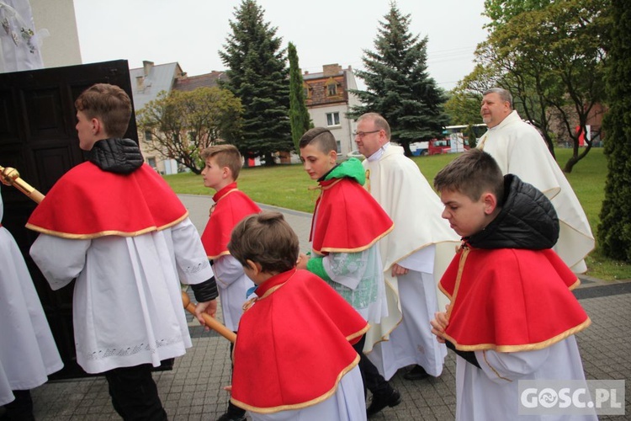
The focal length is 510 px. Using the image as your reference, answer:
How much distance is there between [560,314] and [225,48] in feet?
128

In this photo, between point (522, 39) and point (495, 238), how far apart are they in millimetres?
19939

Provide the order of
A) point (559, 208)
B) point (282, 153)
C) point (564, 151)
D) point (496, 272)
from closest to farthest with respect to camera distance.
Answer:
1. point (496, 272)
2. point (559, 208)
3. point (564, 151)
4. point (282, 153)

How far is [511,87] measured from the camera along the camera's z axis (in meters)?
23.2

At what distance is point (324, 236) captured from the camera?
3.36m

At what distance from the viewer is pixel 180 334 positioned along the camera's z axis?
298 centimetres

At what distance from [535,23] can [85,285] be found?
66.5 ft

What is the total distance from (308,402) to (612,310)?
4913 mm

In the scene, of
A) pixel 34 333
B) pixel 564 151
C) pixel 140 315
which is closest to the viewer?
pixel 140 315

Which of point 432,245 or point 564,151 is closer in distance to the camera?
point 432,245

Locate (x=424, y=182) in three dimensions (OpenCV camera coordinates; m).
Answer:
(0.94, -0.24, 4.38)

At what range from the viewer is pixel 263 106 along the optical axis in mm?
37281

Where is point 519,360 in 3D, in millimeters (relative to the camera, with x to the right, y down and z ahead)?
(834, 614, 2072)

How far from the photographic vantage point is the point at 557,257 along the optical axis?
238 centimetres

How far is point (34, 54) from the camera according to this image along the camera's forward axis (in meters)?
4.84

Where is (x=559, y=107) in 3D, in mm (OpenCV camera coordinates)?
(10008, -4235, 20828)

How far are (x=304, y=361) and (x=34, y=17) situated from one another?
18.6 feet

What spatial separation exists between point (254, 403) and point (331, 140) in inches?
74.8

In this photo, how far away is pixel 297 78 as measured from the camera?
36031 mm

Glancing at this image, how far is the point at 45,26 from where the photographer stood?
5961mm

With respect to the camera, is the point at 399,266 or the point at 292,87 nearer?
the point at 399,266

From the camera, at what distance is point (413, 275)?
438cm

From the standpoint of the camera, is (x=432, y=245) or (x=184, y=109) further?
(x=184, y=109)
